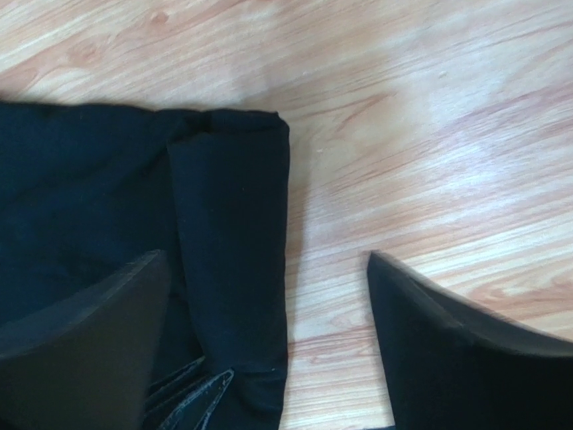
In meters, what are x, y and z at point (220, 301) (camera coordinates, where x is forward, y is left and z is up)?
(0.215, 0.034, -0.044)

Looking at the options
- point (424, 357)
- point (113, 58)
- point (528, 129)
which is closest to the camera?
point (424, 357)

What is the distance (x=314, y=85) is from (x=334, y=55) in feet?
0.055

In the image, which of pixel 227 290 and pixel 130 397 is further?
pixel 227 290

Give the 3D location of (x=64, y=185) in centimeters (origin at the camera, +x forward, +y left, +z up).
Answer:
(23.8, 12.7, 1.7)

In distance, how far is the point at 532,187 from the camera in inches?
8.04

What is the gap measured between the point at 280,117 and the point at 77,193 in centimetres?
12.5

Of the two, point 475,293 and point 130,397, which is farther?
point 475,293

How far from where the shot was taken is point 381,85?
20.2 cm

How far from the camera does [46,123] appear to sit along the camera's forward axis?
22.6cm

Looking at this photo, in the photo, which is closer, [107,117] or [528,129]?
[528,129]

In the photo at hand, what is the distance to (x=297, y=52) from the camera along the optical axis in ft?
0.672

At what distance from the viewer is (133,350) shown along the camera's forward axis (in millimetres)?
114

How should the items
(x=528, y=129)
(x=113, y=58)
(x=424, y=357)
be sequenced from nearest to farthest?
(x=424, y=357) < (x=528, y=129) < (x=113, y=58)

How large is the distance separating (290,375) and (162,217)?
0.409ft

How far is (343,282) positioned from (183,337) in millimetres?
106

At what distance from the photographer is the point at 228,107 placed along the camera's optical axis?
0.719 ft

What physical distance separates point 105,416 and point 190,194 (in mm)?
118

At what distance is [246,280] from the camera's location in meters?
0.214

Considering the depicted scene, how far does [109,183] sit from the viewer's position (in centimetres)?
23.3

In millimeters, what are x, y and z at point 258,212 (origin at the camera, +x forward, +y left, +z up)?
(205, 14, 1)

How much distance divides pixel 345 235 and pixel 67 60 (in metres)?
0.179

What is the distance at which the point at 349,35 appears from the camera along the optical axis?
7.80 inches
